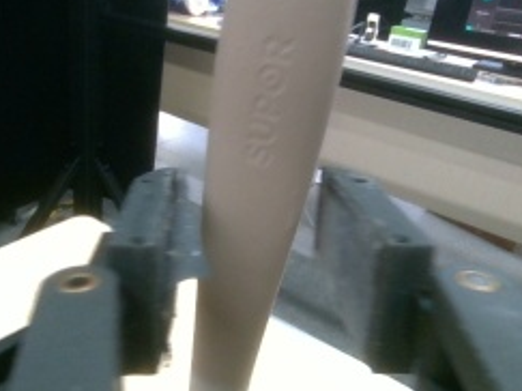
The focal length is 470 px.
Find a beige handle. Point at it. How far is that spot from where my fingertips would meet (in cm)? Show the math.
Where the fingertips would meet: pixel (241, 210), depth: about 11.2 cm
Beige handle: pixel (291, 13), depth: about 7.9 cm
Forward = object depth - fingertip depth = 7.9 - 11.2 = -3.3 cm
Right of the fingertips: about 0.6 cm
Down from the fingertips: about -3.6 cm
Distance = sqrt(forward^2 + right^2 + down^2) = sqrt((-3.3)^2 + 0.6^2 + (-3.6)^2) = 4.9 cm
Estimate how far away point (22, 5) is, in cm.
122.8
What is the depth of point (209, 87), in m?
1.717
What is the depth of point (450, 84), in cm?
110.1
